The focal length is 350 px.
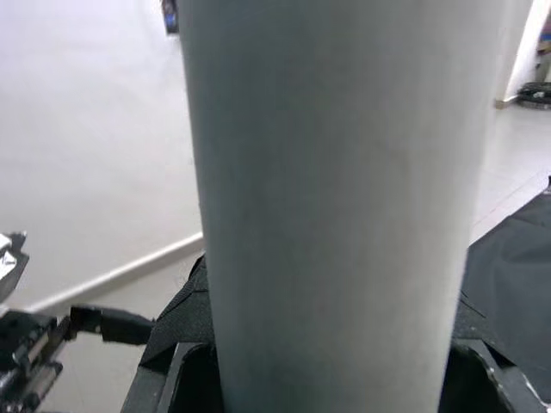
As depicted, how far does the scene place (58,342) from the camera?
224mm

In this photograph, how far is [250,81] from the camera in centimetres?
4.4

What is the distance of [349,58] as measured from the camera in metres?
0.04

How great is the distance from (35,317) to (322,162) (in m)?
0.24

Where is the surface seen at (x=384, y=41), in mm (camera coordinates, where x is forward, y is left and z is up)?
(41, -13, 19)

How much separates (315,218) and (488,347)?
42mm

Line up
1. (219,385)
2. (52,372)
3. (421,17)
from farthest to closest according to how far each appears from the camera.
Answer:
(52,372) > (219,385) > (421,17)

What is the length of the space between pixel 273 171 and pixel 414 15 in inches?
0.98

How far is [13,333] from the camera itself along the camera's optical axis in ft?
0.65

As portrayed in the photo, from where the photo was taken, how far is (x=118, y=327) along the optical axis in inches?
9.97

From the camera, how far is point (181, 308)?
0.07m

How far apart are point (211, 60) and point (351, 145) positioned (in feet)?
0.07

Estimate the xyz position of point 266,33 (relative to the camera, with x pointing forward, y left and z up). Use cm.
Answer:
(4.2, 0.1, 2.0)

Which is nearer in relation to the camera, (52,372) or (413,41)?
(413,41)

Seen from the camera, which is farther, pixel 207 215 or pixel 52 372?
pixel 52 372

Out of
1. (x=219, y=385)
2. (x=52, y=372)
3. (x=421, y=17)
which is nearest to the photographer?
(x=421, y=17)

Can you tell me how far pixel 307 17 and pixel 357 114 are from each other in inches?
0.50

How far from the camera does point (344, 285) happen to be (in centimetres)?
5.1

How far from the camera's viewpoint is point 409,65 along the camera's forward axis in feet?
0.14

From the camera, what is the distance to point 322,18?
4.0cm

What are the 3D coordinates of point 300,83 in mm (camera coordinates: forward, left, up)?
(43, -3, 14)

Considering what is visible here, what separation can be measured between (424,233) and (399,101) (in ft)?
0.06

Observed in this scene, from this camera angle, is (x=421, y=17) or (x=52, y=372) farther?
(x=52, y=372)
